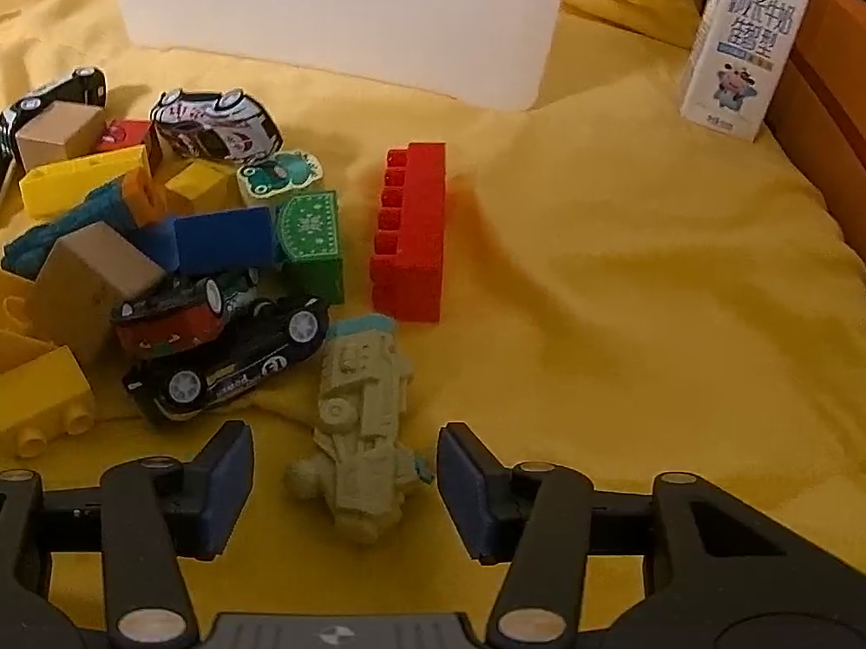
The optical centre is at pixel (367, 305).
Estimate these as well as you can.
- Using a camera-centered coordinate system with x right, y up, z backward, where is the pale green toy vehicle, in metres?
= (0.003, -0.037, -0.162)
